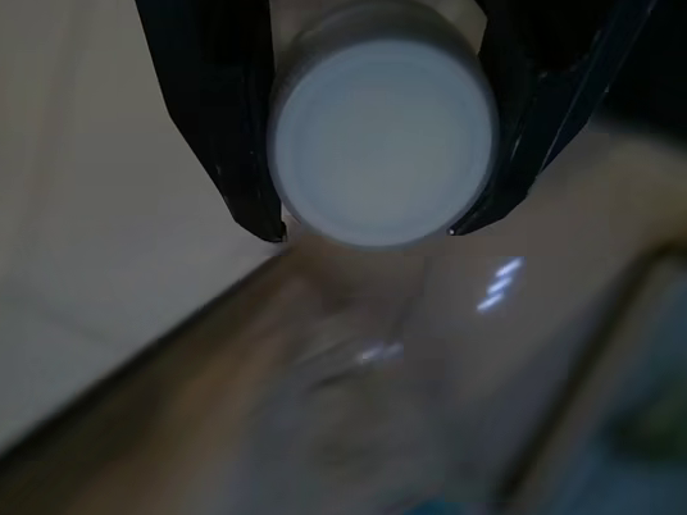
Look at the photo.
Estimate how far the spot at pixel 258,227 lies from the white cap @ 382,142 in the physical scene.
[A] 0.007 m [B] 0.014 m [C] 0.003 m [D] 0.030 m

D

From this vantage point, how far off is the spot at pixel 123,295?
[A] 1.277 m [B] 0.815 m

B

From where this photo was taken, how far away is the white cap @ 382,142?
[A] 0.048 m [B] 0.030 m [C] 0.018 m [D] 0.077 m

D

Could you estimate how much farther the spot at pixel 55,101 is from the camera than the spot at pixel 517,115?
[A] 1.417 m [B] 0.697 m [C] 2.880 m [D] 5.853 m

B

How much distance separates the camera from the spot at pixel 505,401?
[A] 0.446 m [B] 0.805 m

B

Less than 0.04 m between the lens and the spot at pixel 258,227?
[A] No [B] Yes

A

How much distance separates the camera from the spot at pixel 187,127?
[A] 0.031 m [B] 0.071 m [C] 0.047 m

B

